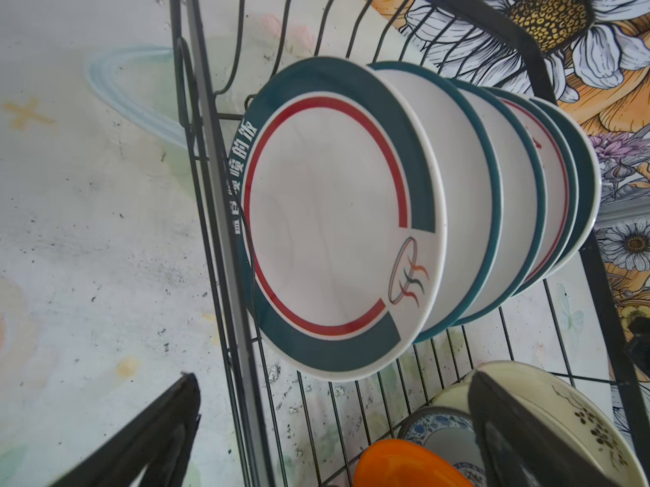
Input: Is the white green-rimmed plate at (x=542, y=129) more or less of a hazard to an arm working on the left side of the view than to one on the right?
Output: less
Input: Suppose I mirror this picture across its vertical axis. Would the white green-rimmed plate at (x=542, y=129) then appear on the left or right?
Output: left
